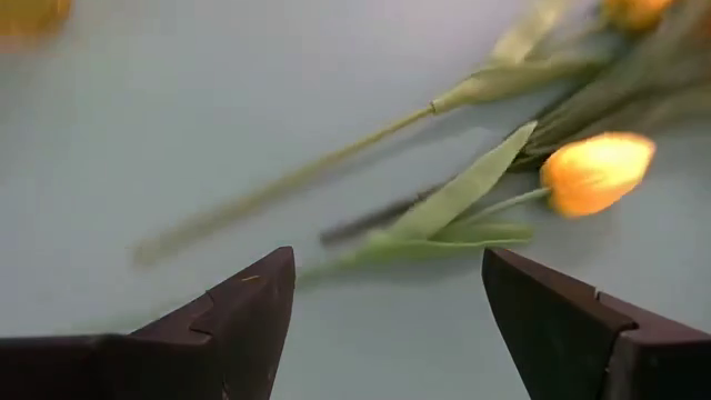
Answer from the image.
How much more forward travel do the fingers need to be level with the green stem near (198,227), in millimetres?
79 mm
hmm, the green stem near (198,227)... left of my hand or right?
left
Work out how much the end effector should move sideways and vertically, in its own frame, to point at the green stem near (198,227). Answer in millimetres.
left by 98 mm / down by 26 mm
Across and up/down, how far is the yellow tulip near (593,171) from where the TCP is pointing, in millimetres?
right by 96 mm / up by 10 mm
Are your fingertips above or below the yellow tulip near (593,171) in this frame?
below
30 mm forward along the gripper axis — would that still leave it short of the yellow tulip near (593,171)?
yes
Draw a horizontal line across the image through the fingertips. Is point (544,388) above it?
no
